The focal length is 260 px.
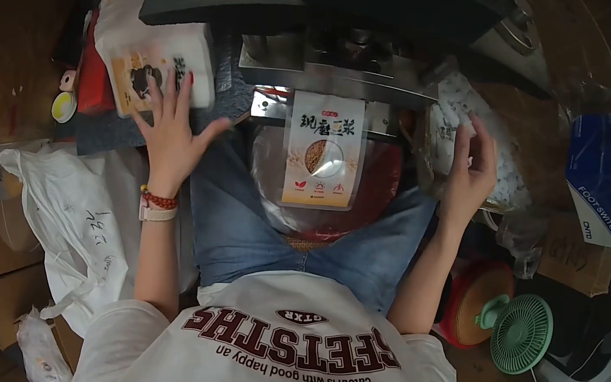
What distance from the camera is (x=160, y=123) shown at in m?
0.31

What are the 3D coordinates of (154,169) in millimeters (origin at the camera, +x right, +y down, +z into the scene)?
(-198, -31, 305)

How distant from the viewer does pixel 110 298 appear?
1.266 feet

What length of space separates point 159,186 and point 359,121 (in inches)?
10.71

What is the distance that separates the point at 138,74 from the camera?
309 mm

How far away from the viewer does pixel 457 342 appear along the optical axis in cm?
64.5

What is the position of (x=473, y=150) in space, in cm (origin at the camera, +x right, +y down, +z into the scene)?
(22.4, -5.6, 29.5)

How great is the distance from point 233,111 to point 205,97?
0.154ft

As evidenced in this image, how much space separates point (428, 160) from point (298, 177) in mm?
169

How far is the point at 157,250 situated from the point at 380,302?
1.433ft

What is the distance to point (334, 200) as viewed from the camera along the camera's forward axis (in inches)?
14.22

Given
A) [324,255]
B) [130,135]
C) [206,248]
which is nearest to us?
[130,135]

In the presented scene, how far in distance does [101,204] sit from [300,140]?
33.7 cm

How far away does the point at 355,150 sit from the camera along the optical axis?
0.34m

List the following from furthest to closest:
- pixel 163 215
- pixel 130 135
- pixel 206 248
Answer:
1. pixel 206 248
2. pixel 130 135
3. pixel 163 215

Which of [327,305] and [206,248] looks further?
[206,248]

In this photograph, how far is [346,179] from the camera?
352 millimetres

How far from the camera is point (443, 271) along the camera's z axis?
0.999ft

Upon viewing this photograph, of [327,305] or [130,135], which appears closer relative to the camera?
[327,305]

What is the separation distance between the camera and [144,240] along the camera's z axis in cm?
30.2

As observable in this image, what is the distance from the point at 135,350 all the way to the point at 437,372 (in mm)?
345

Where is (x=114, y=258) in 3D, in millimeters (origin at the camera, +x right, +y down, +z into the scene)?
(-356, 124, 386)

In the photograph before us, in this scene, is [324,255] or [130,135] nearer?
[130,135]
